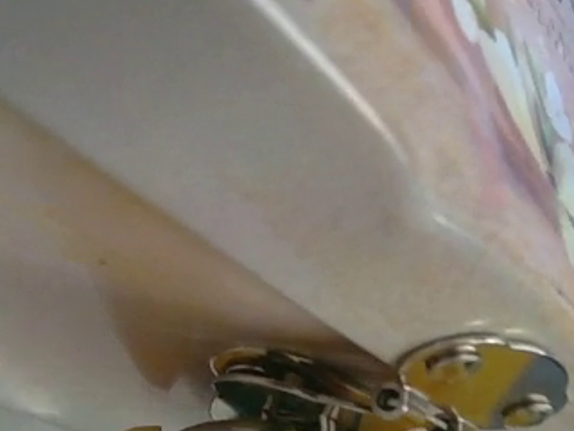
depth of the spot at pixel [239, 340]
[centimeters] 9.1
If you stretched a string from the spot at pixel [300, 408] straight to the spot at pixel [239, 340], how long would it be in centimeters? 1.2
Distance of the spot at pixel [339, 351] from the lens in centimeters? 8.7
